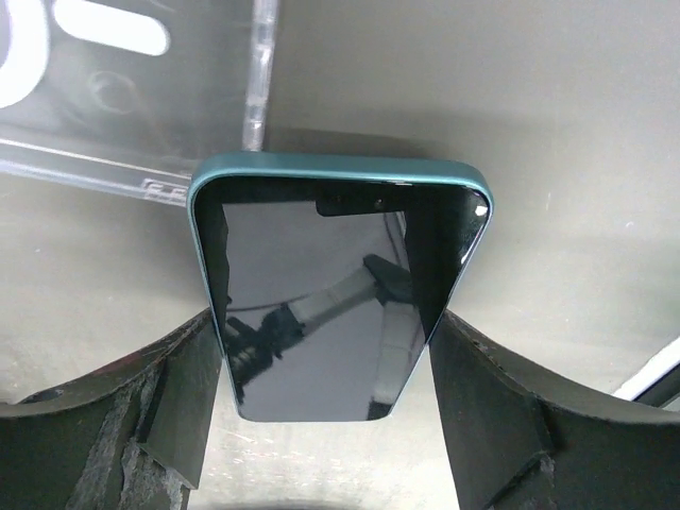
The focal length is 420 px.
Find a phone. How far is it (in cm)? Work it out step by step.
Pixel: (334, 257)
Edge pixels: (206, 287), (453, 287)
Size in the image = 453 - 206 = 247 px
Actual size ≈ 7.0 cm
Distance from the camera = focal length * actual size / size in the image = 420 * 7.0 / 247 = 11.9 cm
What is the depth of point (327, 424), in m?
0.22
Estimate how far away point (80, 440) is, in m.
0.06
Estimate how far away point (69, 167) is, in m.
0.11
